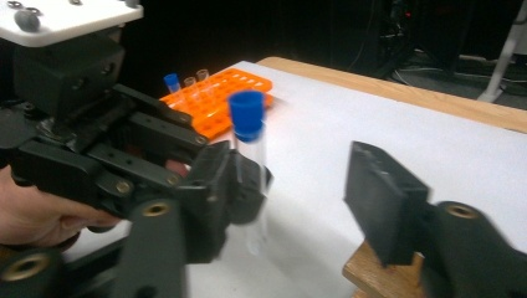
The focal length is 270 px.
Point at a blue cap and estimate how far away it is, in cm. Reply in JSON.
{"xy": [246, 101], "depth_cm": 11.1}
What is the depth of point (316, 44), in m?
1.596
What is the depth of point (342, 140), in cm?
37.8
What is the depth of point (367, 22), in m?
1.390
